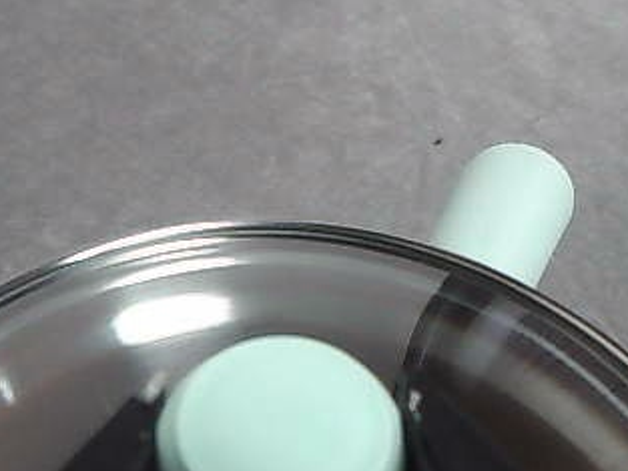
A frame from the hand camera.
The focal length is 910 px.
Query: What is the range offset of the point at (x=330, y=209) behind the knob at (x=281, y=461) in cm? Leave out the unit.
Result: 30.7
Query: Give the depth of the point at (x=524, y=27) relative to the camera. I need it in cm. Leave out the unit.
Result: 53.8
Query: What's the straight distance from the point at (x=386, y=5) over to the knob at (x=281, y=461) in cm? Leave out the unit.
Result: 47.5
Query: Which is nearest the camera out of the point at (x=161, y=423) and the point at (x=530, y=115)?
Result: point at (x=161, y=423)
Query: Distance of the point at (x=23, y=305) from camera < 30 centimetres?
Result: Yes
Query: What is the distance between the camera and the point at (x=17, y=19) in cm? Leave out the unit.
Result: 51.6
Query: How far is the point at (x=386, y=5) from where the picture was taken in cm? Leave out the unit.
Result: 54.8
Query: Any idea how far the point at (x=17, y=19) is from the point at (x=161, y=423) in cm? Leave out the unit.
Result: 46.1
